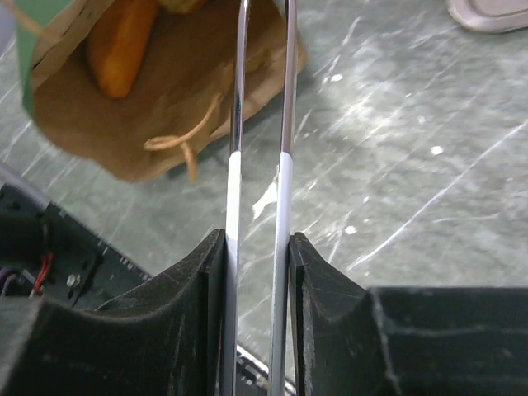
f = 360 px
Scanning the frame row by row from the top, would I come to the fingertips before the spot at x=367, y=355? Yes
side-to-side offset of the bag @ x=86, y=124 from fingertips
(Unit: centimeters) Left: 16.8 cm
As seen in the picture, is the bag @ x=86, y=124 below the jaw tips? No
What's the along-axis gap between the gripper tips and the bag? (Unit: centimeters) Around 18.1 cm
